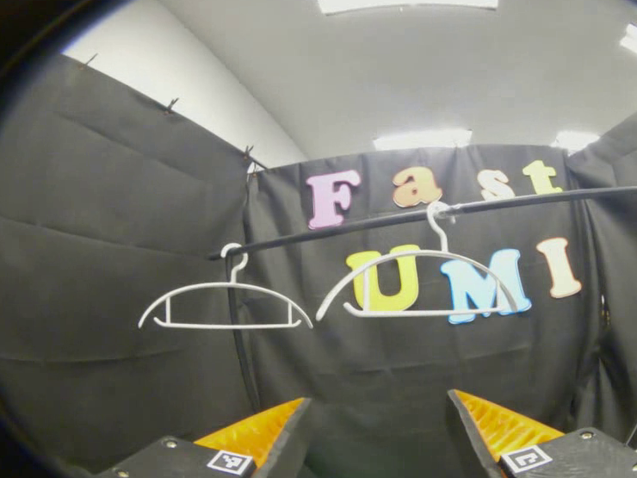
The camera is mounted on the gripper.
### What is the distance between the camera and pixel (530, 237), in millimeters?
972 millimeters.

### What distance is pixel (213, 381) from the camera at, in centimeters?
91.5 centimeters.

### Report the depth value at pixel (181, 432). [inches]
25.4 inches.

